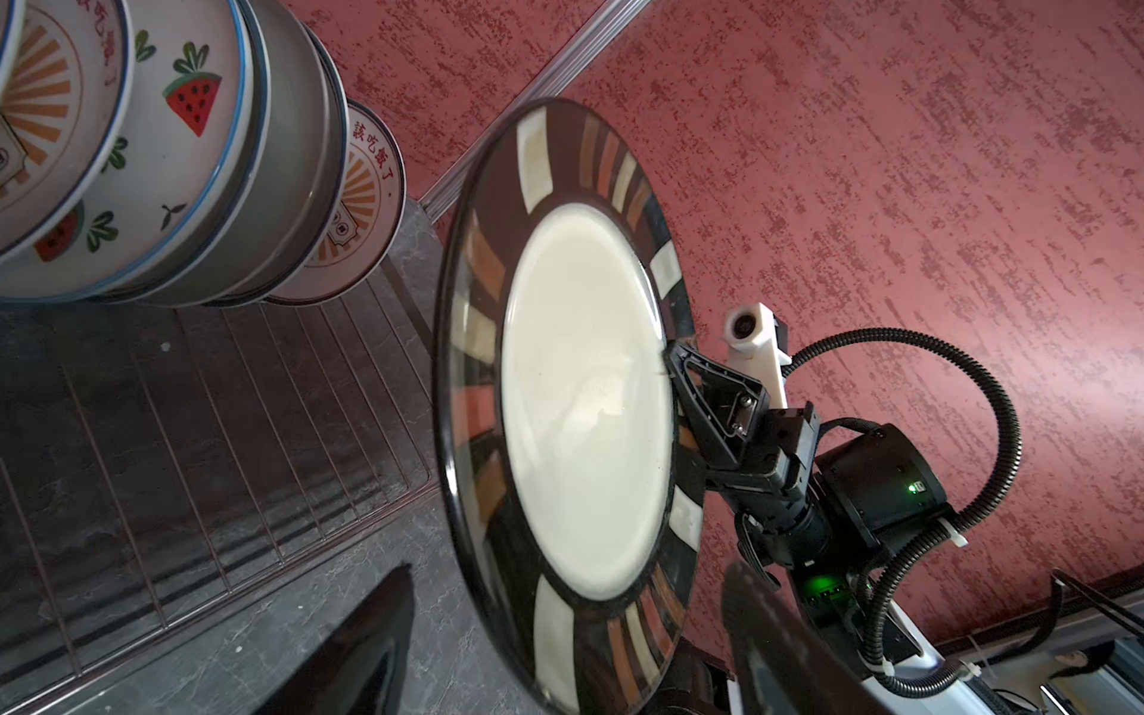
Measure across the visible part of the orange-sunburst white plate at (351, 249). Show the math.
True size ~ 15.5 cm
Edges: (314, 304), (387, 128)
Apparent size = sqrt((387 - 314)**2 + (304 - 128)**2) = 191 px
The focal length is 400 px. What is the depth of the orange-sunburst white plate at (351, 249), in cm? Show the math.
Distance = focal length * true size / apparent size = 400 * 15.5 / 191 = 32.5 cm
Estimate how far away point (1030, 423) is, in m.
0.52
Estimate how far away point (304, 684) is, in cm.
6.3
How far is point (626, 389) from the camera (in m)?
0.20
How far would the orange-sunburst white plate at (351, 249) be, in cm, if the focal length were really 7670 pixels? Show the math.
Distance = focal length * true size / apparent size = 7670 * 15.5 / 191 = 622.4 cm
